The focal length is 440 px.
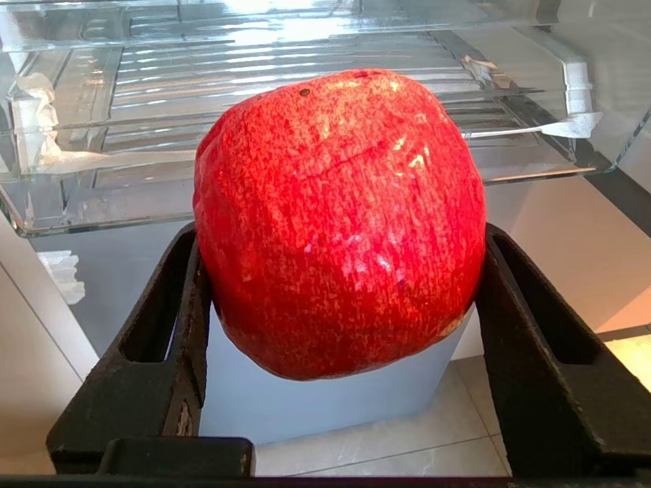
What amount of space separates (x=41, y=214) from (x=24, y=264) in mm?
364

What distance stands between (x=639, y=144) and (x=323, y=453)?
859 millimetres

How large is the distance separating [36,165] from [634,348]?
1.39 meters

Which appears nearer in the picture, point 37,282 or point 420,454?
point 37,282

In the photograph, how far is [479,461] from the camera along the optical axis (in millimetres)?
966

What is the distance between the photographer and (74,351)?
707mm

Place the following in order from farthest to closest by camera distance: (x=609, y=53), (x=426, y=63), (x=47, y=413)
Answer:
(x=47, y=413)
(x=426, y=63)
(x=609, y=53)

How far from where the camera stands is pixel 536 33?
1.415 ft

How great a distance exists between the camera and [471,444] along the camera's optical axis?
0.99 meters

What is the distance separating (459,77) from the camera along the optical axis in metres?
0.49

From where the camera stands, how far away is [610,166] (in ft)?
1.22

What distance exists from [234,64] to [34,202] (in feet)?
0.85

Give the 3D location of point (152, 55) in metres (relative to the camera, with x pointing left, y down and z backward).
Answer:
(0.183, -0.199, -0.448)

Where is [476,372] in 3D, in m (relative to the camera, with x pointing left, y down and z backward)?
(-0.374, 0.321, -1.106)

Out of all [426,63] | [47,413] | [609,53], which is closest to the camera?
[609,53]

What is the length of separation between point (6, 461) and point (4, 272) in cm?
60.8

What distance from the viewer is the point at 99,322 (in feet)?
1.83

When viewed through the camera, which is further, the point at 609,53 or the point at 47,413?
the point at 47,413

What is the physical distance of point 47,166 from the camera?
0.29 m

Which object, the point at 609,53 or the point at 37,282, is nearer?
the point at 609,53

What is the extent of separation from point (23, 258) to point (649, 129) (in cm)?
69.1

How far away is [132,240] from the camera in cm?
47.6

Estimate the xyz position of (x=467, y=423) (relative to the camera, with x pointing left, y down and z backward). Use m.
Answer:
(-0.327, 0.416, -1.024)
